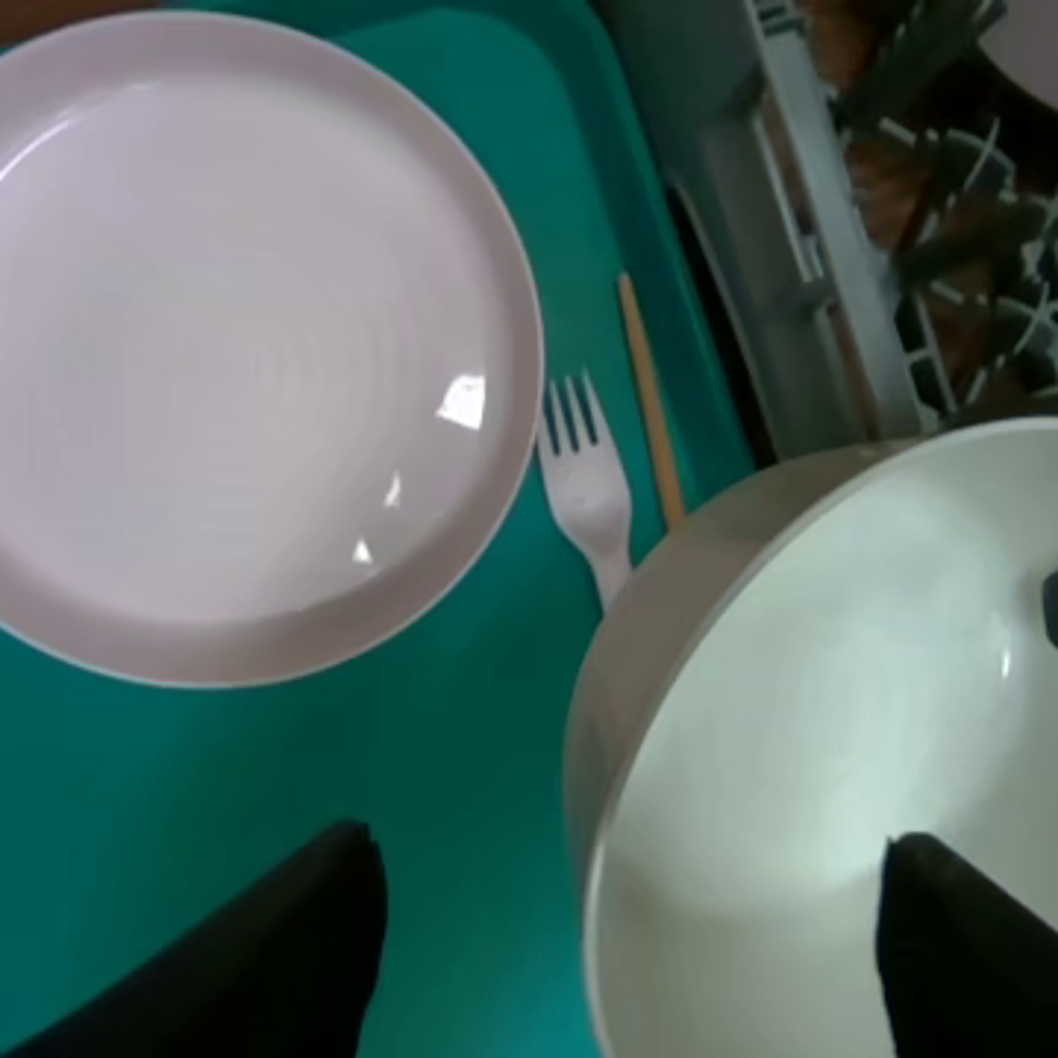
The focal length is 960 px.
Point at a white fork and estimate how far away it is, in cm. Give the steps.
Pixel: (589, 486)
Endpoints: (547, 501), (624, 479)
Apparent span = √((624 − 547)² + (501 − 479)²) = 80 px
Actual span ≈ 2.5 cm
Depth = focal length × actual span / apparent span = 960 × 2.5 / 80 = 30.0 cm
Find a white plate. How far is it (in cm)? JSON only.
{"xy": [192, 339], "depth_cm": 27.7}
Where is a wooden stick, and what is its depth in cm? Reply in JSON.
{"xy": [648, 368], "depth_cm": 30.0}
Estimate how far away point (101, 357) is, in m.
0.27
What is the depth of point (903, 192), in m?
0.31
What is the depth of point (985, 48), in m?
0.27
